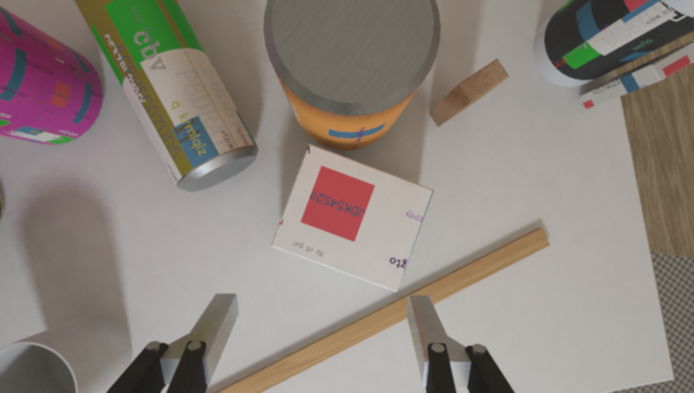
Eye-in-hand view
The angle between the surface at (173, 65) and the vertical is 66°.
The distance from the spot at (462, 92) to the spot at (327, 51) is 8.5 cm.
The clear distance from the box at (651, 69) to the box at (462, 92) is 7.9 cm.
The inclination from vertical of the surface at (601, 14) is 0°.
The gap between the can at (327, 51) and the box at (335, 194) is 0.7 cm.
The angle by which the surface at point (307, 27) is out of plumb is 90°.
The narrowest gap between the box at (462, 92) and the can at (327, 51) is 2.1 cm.
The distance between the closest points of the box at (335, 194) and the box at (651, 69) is 13.2 cm.
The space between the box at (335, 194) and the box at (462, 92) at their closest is 4.7 cm.
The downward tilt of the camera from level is 88°.
